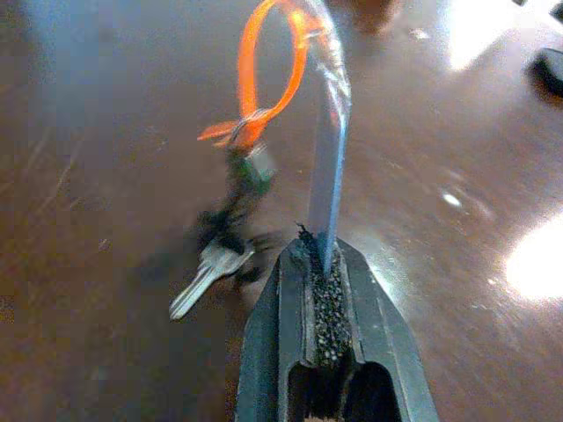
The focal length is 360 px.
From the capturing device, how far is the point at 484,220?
0.191 metres

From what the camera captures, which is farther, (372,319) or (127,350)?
(127,350)

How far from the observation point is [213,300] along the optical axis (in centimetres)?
12.7

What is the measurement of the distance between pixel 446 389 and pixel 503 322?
0.045m

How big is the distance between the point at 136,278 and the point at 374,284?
0.088 m

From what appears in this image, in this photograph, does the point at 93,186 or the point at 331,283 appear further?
the point at 93,186

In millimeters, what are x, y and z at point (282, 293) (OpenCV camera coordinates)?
(0, 19, 77)

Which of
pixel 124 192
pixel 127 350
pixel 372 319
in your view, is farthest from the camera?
pixel 124 192

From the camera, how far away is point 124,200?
0.151m

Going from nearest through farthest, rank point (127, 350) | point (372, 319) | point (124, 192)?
point (372, 319) < point (127, 350) < point (124, 192)

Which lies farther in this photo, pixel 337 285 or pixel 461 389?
pixel 461 389

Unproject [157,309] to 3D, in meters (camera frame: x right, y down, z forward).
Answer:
(-0.042, 0.036, 0.123)

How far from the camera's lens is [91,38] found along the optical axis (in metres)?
0.237

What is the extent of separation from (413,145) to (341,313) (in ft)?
0.581

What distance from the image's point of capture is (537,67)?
0.360m

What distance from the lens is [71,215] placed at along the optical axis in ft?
0.466

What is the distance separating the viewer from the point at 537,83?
335 millimetres

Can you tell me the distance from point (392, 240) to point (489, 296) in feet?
0.157

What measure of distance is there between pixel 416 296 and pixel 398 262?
0.056ft

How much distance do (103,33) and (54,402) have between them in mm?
228

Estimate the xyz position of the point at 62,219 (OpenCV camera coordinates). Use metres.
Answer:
(-0.086, 0.006, 0.141)

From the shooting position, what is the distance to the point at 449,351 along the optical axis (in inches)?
5.38

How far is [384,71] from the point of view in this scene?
11.24 inches
